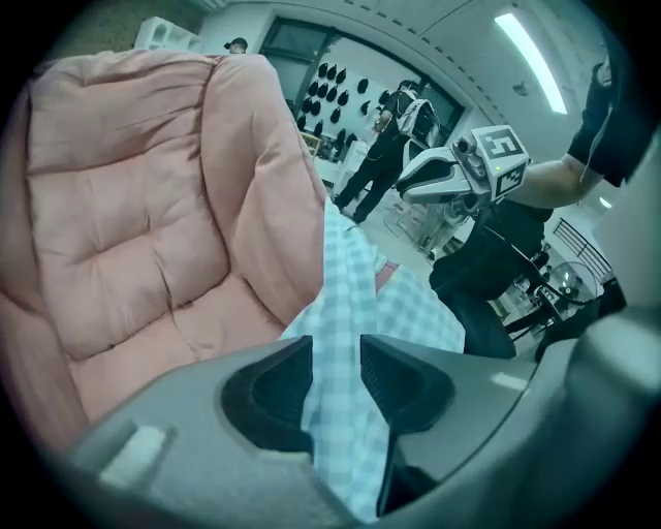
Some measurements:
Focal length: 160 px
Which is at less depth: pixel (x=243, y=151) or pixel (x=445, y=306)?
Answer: pixel (x=445, y=306)
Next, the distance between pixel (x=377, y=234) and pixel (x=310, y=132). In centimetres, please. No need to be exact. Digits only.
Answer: 212
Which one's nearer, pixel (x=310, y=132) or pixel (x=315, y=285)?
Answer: pixel (x=315, y=285)
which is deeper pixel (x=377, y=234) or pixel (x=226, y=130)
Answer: pixel (x=377, y=234)
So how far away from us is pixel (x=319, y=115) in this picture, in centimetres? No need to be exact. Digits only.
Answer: 204
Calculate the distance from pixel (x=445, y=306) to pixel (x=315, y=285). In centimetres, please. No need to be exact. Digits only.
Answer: 16
